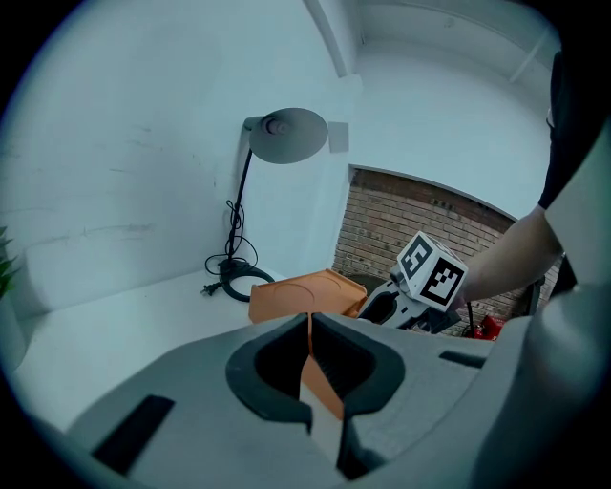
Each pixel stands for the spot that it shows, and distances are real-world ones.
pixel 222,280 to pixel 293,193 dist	56.4 centimeters
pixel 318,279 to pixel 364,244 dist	96.5 centimeters
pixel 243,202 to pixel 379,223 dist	106.7 centimeters
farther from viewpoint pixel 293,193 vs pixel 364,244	pixel 364,244
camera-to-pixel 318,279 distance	37.5 centimeters
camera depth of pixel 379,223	114.1 centimeters
